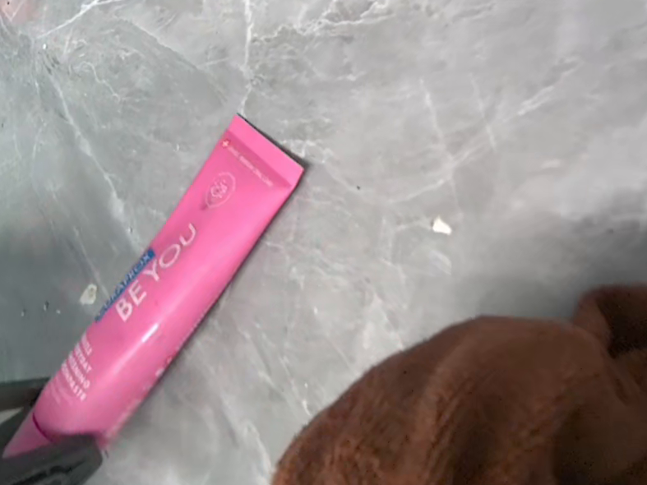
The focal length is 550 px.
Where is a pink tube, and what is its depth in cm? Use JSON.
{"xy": [151, 315], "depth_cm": 20.1}
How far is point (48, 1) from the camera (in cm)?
30.0
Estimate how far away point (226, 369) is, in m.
0.21
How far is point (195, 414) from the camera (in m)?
0.21
